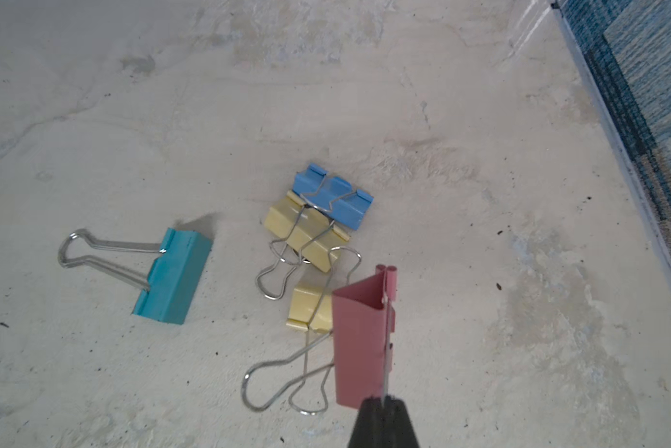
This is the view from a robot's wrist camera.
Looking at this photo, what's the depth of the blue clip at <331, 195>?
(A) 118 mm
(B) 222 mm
(B)
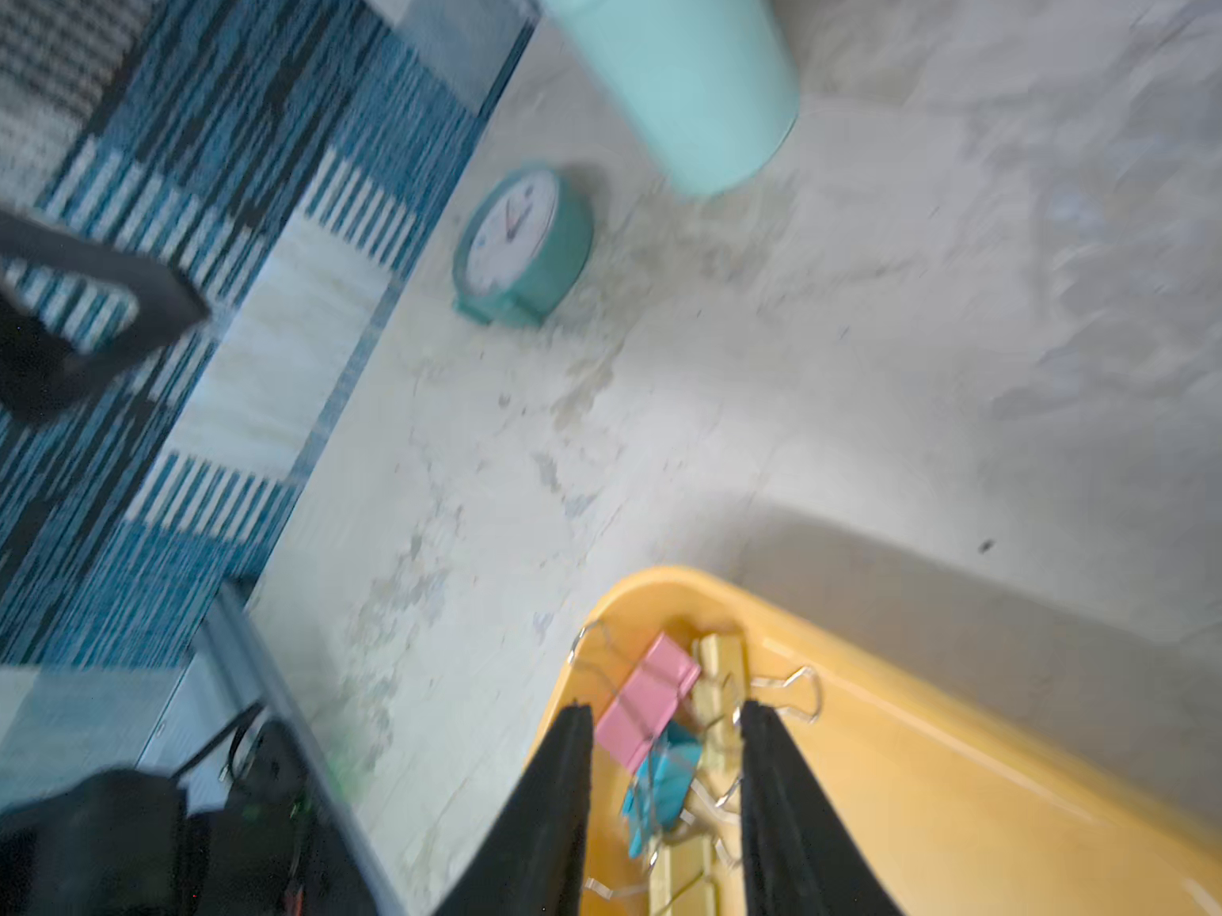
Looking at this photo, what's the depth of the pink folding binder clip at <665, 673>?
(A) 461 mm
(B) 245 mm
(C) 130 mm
(B)
